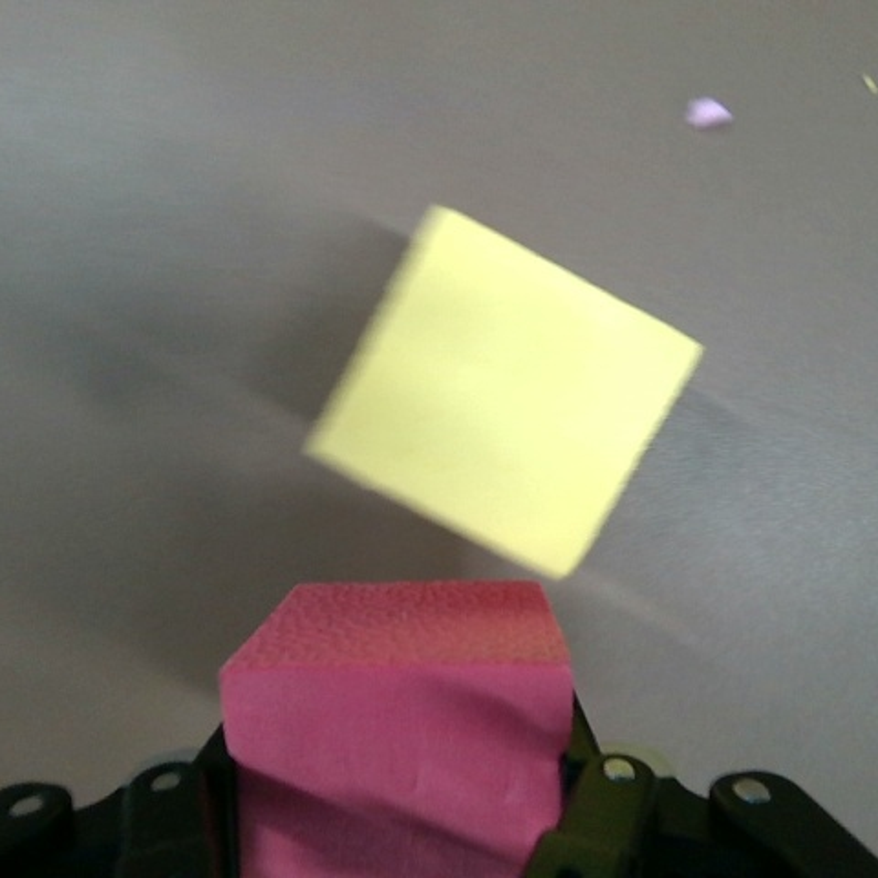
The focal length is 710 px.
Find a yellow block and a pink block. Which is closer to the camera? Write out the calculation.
Yellow block: at (500, 401), depth ≈ 15.3 cm
Pink block: at (399, 712), depth ≈ 11.3 cm
Comparison: 11.3 < 15.3
Closer: pink block
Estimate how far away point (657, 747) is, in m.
0.214
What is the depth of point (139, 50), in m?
0.198
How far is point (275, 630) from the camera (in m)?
0.130
